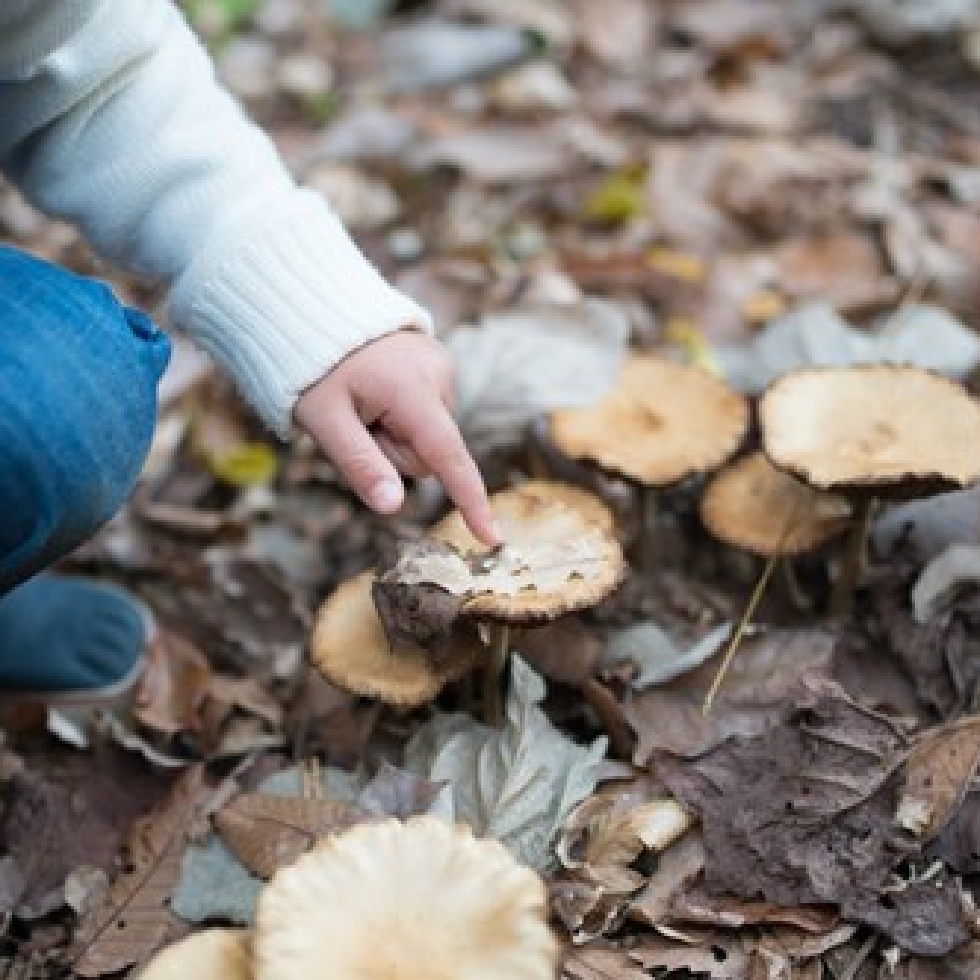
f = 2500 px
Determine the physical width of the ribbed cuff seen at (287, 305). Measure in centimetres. 6.7
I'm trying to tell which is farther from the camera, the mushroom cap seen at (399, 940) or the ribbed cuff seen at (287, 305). ribbed cuff
